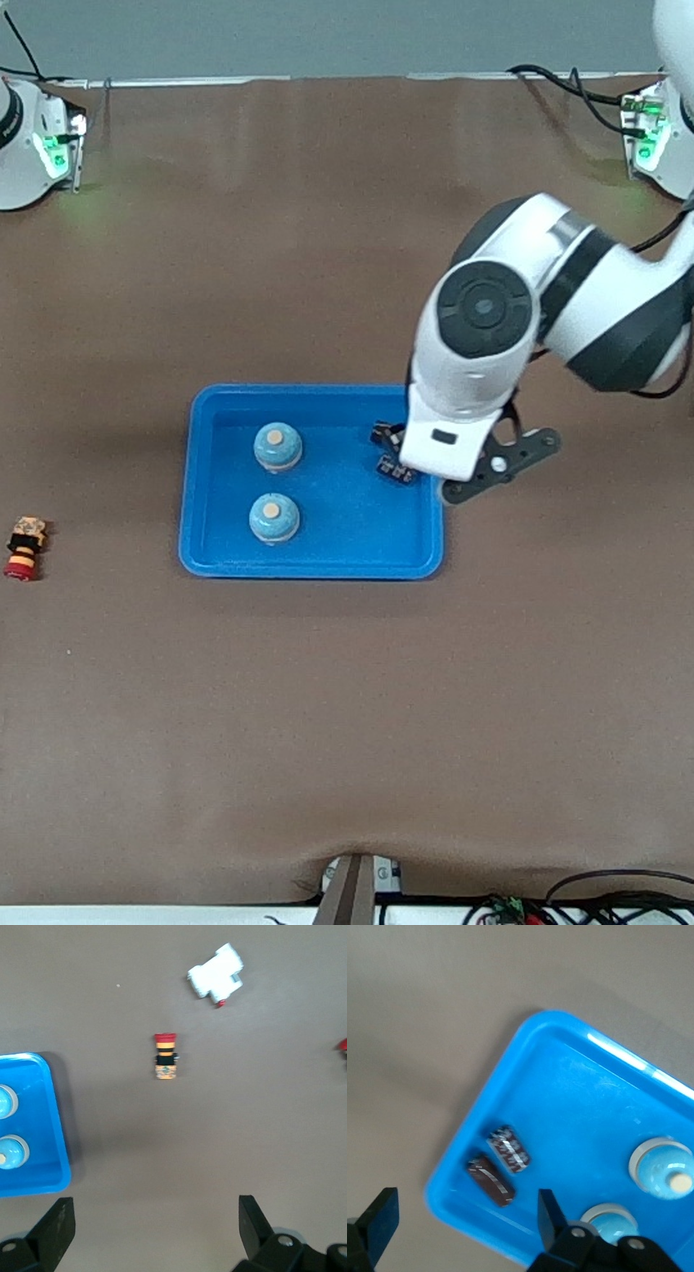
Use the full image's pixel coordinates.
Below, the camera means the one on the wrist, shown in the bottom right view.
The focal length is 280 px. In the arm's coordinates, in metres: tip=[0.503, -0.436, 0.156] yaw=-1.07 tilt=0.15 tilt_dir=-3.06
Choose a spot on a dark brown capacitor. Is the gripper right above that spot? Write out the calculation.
Dark brown capacitor: at (491, 1179)
Where the gripper would land: (483, 1129)
Offset right in the picture: about 0.008 m
Offset up in the picture: about -0.056 m
Picture right, in the arm's axes = (cos(yaw), sin(yaw)) = (cos(-1.07), sin(-1.07)) = (0.480, -0.877)
Picture up, in the arm's axes = (-sin(yaw), cos(yaw)) = (0.877, 0.480)
Move = offset right * picture right + offset up * picture up = 0.008 * (0.480, -0.877) + (-0.056) * (0.877, 0.480) = (-0.045, -0.034) m
Target = tip + move = (0.503, -0.436) + (-0.045, -0.034) = (0.458, -0.470) m
Length of the move = sqrt((-0.045)^2 + (-0.034)^2) = 0.056 m
Lined up (within 0.02 m)? 0.056 >= 0.02, so no
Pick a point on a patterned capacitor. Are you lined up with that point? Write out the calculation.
Patterned capacitor: at (510, 1147)
Where the gripper would land: (483, 1129)
Offset right in the picture: about 0.028 m
Offset up in the picture: about -0.017 m
Picture right, in the arm's axes = (cos(yaw), sin(yaw)) = (cos(-1.07), sin(-1.07)) = (0.480, -0.877)
Picture up, in the arm's axes = (-sin(yaw), cos(yaw)) = (0.877, 0.480)
Move = offset right * picture right + offset up * picture up = 0.028 * (0.480, -0.877) + (-0.017) * (0.877, 0.480) = (-0.001, -0.033) m
Target = tip + move = (0.503, -0.436) + (-0.001, -0.033) = (0.502, -0.469) m
Length of the move = sqrt((-0.001)^2 + (-0.033)^2) = 0.033 m
Lined up (within 0.02 m)? 0.033 >= 0.02, so no
